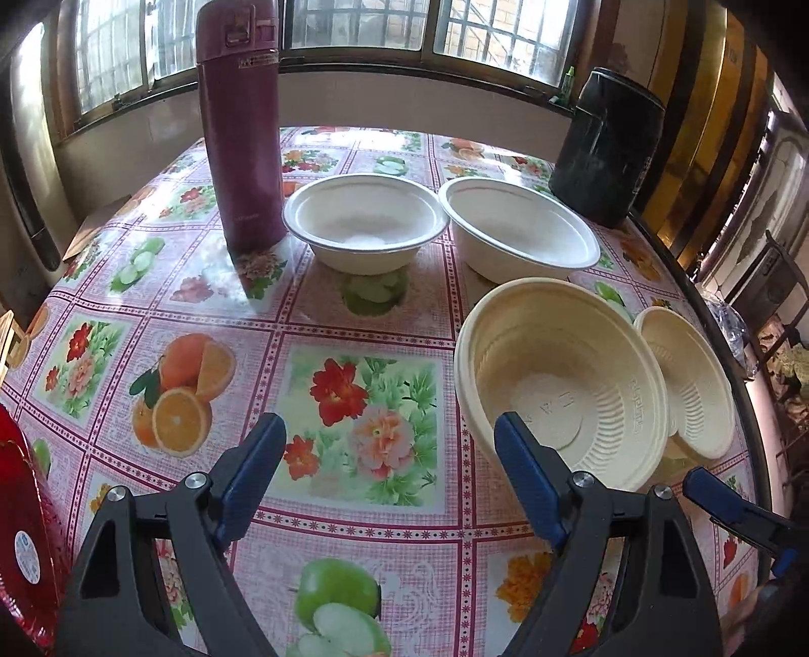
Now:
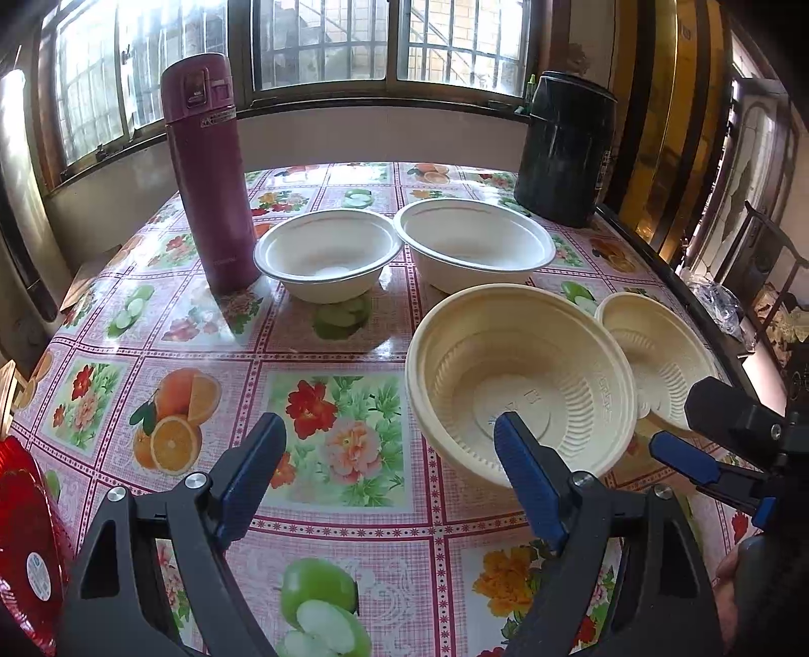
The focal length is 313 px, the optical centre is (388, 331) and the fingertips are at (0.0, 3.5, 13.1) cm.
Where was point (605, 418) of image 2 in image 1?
[635, 432]
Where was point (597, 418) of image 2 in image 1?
[628, 430]
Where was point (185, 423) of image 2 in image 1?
[192, 397]
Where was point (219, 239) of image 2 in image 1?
[244, 192]
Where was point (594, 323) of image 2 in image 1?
[634, 332]
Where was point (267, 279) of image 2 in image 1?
[294, 241]
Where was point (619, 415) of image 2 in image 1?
[651, 431]
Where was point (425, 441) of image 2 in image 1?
[461, 437]
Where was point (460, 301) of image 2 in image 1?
[509, 291]
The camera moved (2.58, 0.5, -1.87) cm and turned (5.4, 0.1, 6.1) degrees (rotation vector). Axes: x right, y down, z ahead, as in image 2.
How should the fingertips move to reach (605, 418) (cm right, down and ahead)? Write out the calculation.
In image 1: (635, 432)
Lens distortion: too large to triangulate
Depth ≈ 15.4 cm
Right of the camera ≈ 13.4 cm
Down from the camera ≈ 5.4 cm
Offset = (right, down, depth) - fingertips = (13.4, 5.4, 15.4) - (0.0, 3.5, 13.1) = (13.4, 1.9, 2.3) cm
Between the fingers? no
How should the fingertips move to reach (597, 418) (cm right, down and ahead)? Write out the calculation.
In image 1: (628, 430)
Lens distortion: too large to triangulate
Depth ≈ 16.2 cm
Right of the camera ≈ 13.4 cm
Down from the camera ≈ 5.6 cm
Offset = (right, down, depth) - fingertips = (13.4, 5.6, 16.2) - (0.0, 3.5, 13.1) = (13.4, 2.1, 3.1) cm
Between the fingers? no
